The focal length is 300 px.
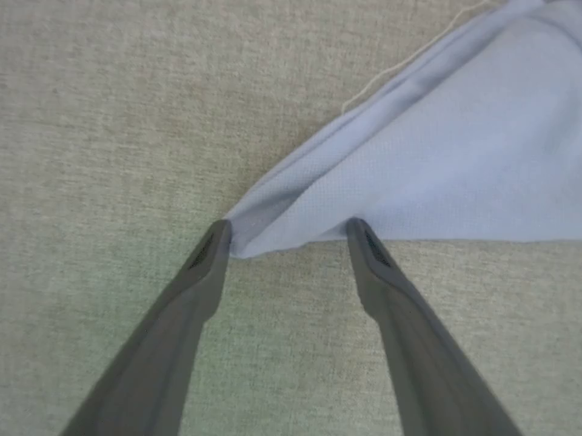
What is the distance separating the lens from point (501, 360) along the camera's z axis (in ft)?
0.40

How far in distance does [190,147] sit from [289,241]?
0.158 ft

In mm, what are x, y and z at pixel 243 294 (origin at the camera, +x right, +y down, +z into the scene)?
(-18, 28, 110)

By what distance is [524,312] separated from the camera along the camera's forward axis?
0.12 metres

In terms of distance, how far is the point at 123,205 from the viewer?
0.10 metres

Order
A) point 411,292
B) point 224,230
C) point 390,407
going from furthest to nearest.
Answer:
point 390,407 > point 224,230 > point 411,292

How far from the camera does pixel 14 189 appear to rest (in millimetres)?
100

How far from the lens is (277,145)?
0.342ft

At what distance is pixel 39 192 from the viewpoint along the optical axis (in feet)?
0.33

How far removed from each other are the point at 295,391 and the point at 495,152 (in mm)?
114

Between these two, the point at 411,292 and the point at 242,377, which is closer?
the point at 411,292

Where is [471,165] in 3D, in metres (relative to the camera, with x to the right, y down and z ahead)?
(0.061, -0.018, 0.102)

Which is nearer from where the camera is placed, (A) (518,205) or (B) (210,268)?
(B) (210,268)

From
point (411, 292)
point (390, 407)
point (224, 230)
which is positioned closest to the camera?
point (411, 292)

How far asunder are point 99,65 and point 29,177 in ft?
0.16

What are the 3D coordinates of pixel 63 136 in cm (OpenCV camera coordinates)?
(-8.1, -2.9, 9.9)

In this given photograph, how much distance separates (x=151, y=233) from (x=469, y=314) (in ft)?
0.41

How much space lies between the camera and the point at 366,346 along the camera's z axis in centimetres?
11.6

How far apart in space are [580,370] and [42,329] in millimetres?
218

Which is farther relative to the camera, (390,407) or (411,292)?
(390,407)

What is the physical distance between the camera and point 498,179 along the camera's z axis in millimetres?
104

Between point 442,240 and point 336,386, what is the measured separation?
0.07 m

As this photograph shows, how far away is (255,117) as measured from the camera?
10.2 cm
